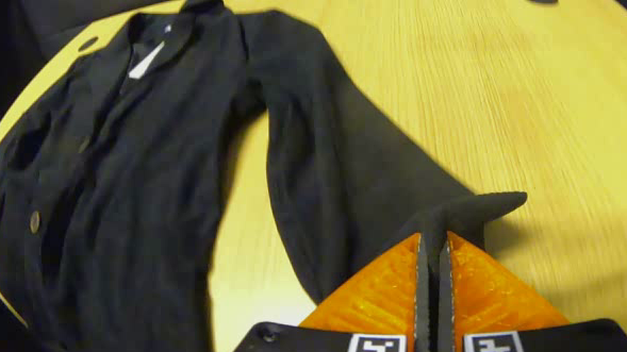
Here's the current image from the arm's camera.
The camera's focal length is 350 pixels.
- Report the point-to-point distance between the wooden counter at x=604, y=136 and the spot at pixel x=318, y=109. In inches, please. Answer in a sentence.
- distance from the wooden counter at x=604, y=136 to the spot at pixel x=318, y=109 is roughly 9.4 in
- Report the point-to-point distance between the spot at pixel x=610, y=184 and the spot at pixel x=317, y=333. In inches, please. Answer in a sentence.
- distance from the spot at pixel x=610, y=184 to the spot at pixel x=317, y=333 is roughly 9.4 in
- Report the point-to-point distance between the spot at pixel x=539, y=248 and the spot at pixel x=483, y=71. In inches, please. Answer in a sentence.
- distance from the spot at pixel x=539, y=248 to the spot at pixel x=483, y=71 is roughly 7.9 in
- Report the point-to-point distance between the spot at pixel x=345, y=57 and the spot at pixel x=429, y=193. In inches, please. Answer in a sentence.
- distance from the spot at pixel x=345, y=57 to the spot at pixel x=429, y=193 is roughly 7.8 in
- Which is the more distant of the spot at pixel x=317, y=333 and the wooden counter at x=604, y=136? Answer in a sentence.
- From the camera's viewpoint, the farther of the spot at pixel x=317, y=333 and the wooden counter at x=604, y=136 is the wooden counter at x=604, y=136.
